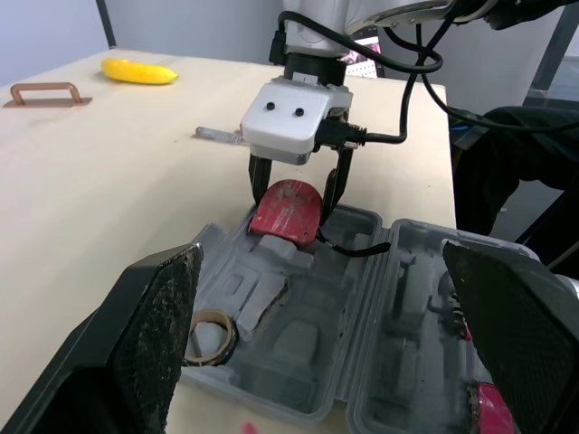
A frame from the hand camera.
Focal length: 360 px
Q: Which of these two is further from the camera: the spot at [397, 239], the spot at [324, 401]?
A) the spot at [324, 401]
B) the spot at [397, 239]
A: B
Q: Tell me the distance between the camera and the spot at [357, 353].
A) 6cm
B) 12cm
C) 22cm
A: C
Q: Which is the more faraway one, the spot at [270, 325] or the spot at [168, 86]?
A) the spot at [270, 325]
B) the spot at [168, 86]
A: B
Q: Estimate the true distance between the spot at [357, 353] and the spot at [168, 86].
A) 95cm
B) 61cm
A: B
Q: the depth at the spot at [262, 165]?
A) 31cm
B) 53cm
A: A
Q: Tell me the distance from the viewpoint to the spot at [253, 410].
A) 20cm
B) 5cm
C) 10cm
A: A
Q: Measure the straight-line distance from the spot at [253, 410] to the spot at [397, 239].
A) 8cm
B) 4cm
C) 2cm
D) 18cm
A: D
